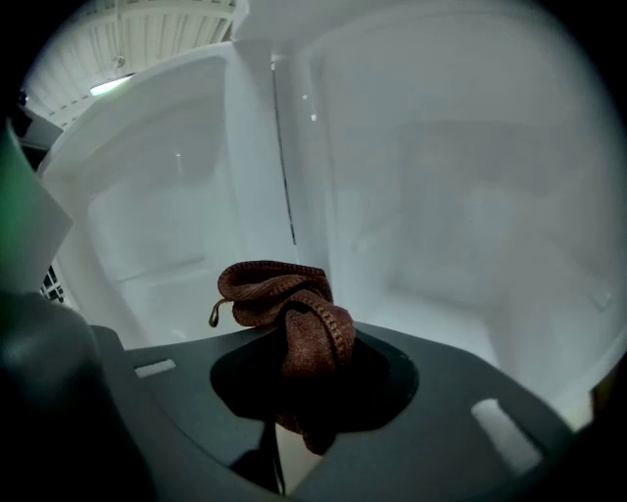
<question>how far away is the bunched brown cloth near (290, 312) from the camera in this shot</question>
<answer>7.0 centimetres</answer>
<question>How far is the surface at (304, 285) from where the picture was taken?</question>
<answer>8.3 centimetres</answer>
<question>How far apart are the bunched brown cloth near (290, 312) and the surface at (304, 285) in real space, point to point?</question>
<answer>1.8 centimetres</answer>
<question>Now find how far the surface at (286, 314) is from the surface at (316, 373).</question>
<answer>3.2 centimetres</answer>
<question>Depth estimate for the surface at (257, 323), please.</question>
<answer>7.7 centimetres</answer>
<question>Find the real distance, not the image one, between the surface at (257, 323) and the surface at (303, 299).</question>
<answer>3.4 centimetres</answer>
<question>What's the depth to the surface at (316, 373)?</question>
<answer>5.3 centimetres</answer>
